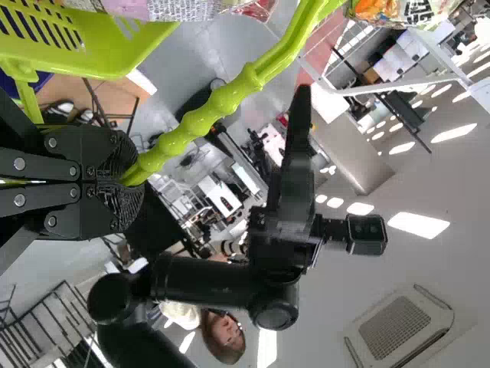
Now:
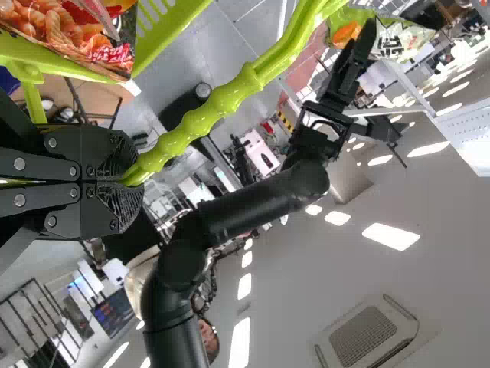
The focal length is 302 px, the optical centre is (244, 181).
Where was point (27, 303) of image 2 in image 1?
[61, 304]
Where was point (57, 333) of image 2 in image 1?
[90, 333]
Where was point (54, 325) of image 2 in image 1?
[87, 325]
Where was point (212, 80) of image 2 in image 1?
[226, 76]
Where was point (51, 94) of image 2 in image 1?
[71, 97]
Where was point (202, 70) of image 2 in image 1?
[216, 66]
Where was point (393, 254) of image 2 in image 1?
[422, 243]
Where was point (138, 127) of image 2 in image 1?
[157, 127]
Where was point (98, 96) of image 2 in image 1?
[116, 97]
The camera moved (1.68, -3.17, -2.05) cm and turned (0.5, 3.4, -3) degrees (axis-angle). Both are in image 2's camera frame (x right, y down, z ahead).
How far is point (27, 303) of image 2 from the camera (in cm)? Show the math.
Match in image 1: (61, 304)
Lens distortion: small
With the camera's turn undone = (61, 304) rotated by (-0.5, -3.4, 3) degrees = (28, 301)
Shift in y = 301 - 303 = -2 px, too small to triangulate
Estimated depth ≈ 582.8 cm
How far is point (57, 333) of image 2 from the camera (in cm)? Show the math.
Match in image 1: (90, 333)
Lens distortion: small
With the camera's turn undone = (90, 333) rotated by (-0.5, -3.4, 3) degrees = (58, 332)
Shift in x = 58 - 57 = 1 px, too small to triangulate
Estimated depth ≈ 627.4 cm
